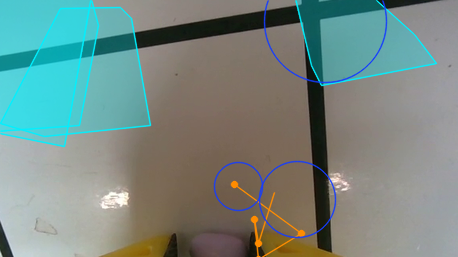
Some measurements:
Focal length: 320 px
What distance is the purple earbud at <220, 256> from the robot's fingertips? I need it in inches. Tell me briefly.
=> roughly 0.2 inches
